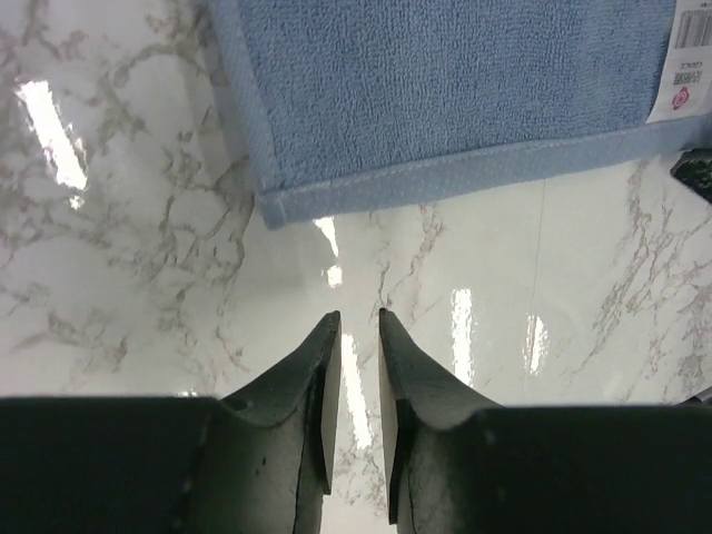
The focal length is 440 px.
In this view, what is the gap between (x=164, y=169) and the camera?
0.419ft

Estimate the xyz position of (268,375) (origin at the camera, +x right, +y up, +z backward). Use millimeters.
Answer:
(-20, -22, -91)

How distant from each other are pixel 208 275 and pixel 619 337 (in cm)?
25.2

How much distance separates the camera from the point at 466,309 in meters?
0.205

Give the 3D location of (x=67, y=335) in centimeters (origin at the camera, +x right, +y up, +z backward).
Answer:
(-9.4, -2.1, -13.7)

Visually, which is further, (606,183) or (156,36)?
(606,183)

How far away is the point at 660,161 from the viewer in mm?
215

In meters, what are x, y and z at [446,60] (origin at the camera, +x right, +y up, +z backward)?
(0.028, 0.070, -0.145)

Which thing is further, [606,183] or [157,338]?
[606,183]

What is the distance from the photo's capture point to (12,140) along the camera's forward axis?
0.363 ft

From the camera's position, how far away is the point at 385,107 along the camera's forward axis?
14.3 centimetres

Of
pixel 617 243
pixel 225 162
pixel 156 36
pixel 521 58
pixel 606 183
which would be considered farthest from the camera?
pixel 617 243

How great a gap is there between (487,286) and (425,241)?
0.152ft

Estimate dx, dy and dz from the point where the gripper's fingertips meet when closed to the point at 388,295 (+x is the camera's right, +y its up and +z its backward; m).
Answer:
(0.013, 0.007, -0.033)

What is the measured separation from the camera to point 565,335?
0.248 metres

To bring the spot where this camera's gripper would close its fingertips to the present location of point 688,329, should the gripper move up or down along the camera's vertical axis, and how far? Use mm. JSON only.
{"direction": "down", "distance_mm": 25}

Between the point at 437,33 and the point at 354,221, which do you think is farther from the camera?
the point at 354,221

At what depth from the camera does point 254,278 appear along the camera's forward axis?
0.155 m

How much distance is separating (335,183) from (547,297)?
5.65 inches

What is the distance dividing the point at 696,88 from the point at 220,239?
0.684 ft

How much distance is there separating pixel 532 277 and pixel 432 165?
3.69 inches

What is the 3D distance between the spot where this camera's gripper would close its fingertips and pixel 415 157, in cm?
6.1

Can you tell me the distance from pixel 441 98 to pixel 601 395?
9.77 inches

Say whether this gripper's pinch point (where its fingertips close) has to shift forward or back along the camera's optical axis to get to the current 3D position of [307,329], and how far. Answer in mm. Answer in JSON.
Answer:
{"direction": "forward", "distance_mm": 25}

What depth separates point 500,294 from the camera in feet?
0.688

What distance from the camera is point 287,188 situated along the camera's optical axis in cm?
12.9

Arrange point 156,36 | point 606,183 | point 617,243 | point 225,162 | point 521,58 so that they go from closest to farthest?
point 156,36 → point 225,162 → point 521,58 → point 606,183 → point 617,243
